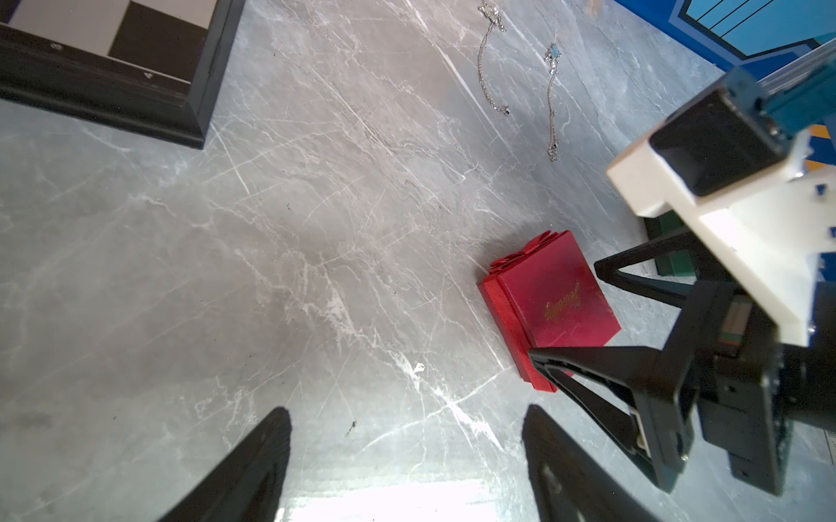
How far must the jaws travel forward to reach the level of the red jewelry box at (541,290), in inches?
Roughly 4.7 in
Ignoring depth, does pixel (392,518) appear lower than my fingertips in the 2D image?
Yes
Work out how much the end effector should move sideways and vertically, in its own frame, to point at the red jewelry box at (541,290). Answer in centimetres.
Right: 9.7 cm, then down: 3.0 cm
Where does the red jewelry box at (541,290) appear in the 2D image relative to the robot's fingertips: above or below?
Above
